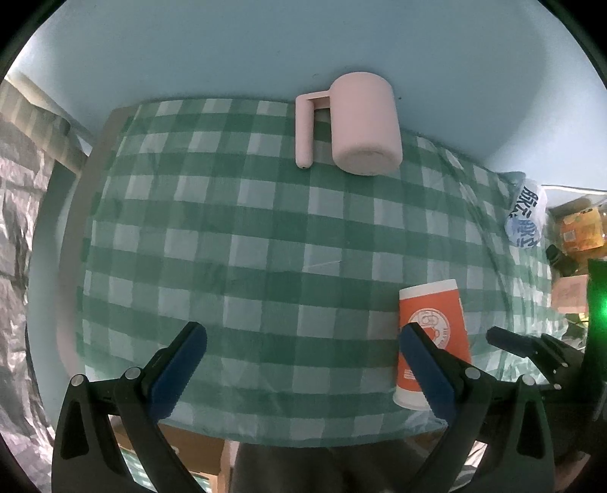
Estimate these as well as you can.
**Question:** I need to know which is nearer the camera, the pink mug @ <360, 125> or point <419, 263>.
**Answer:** the pink mug @ <360, 125>

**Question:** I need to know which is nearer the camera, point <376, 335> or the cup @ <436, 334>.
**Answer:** the cup @ <436, 334>

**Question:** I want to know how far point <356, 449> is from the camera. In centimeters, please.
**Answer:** roughly 19.4 cm

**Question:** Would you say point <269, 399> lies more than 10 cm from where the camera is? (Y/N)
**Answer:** Y

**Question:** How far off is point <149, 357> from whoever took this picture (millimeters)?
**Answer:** roughly 185 mm

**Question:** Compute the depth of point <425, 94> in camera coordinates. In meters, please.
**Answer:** roughly 0.189 m

